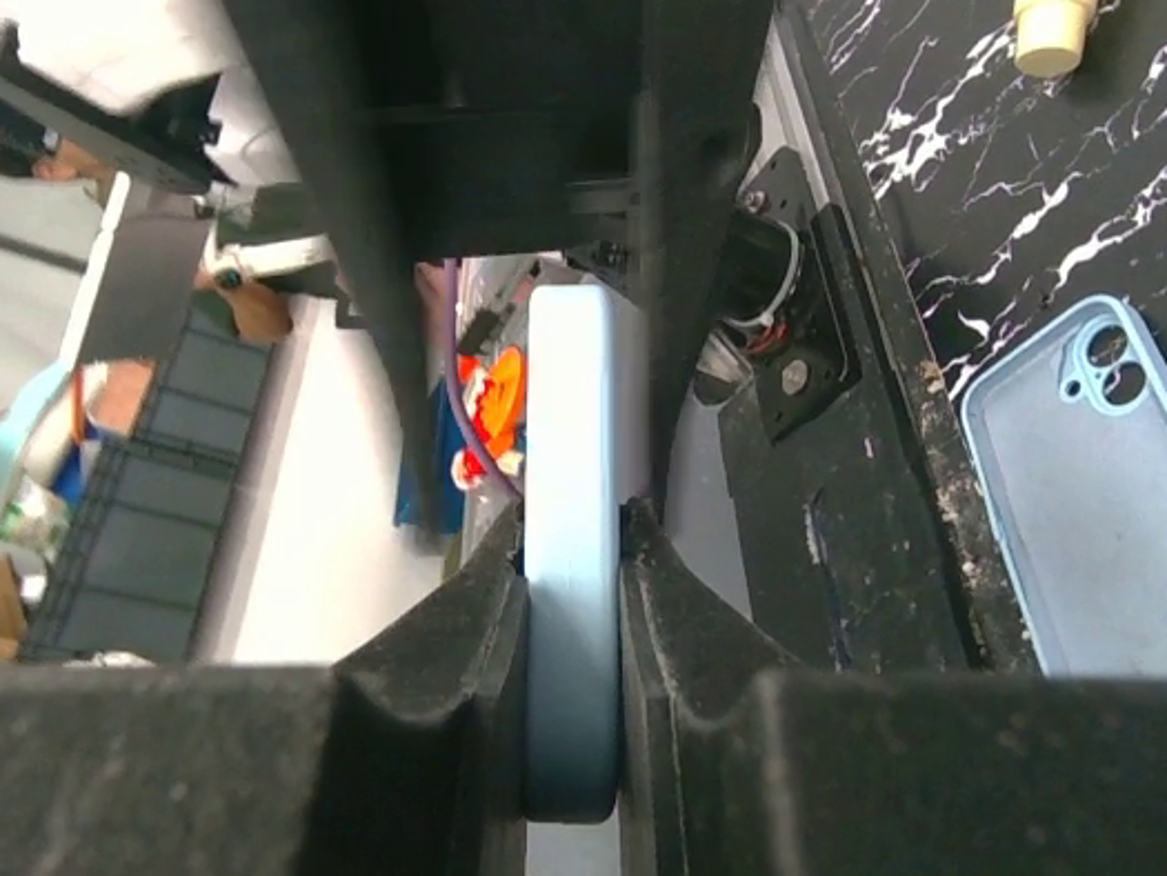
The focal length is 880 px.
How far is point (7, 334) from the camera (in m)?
2.774
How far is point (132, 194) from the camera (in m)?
0.871
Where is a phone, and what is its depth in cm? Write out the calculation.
Position in the image: (583, 525)
Opposite edges: (579, 285), (579, 817)
Apparent size = 817 − 285 = 532 px
Physical size ≈ 6.6 cm
Distance = focal length × physical size / apparent size = 880 × 6.6 / 532 = 10.9 cm
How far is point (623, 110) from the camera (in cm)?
18.0
